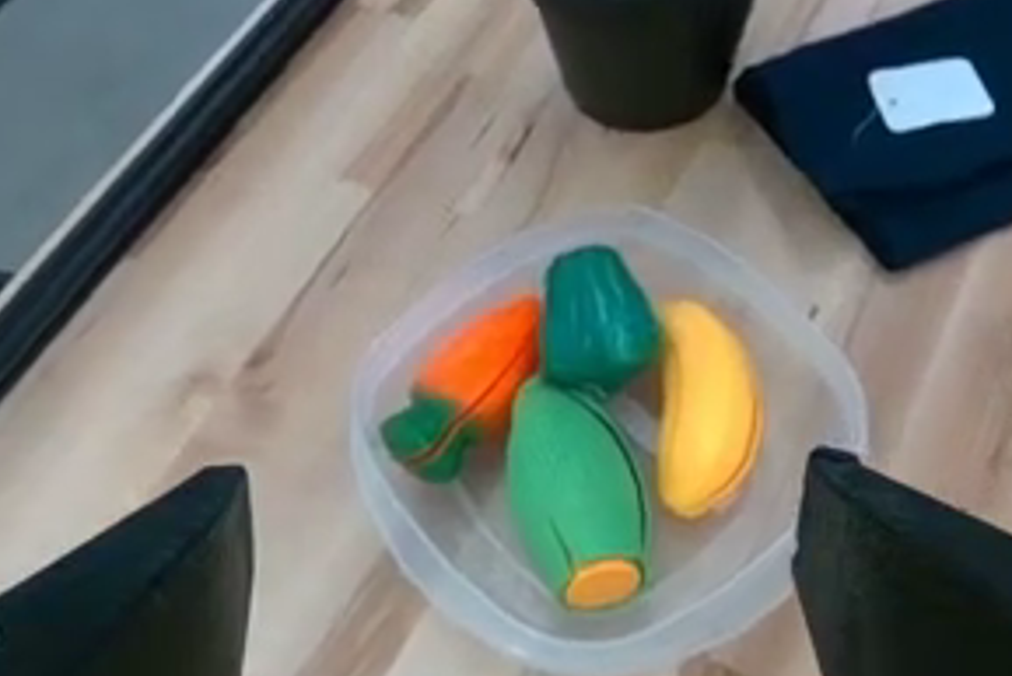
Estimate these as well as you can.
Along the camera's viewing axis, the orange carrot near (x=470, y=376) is 44.5 cm out.
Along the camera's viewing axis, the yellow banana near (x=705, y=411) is 42.3 cm out.
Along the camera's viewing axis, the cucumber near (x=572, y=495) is 39.7 cm out.
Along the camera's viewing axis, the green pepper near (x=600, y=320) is 43.0 cm out.
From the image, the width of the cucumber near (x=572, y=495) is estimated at 4.8 cm.
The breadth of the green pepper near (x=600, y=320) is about 4.3 cm.
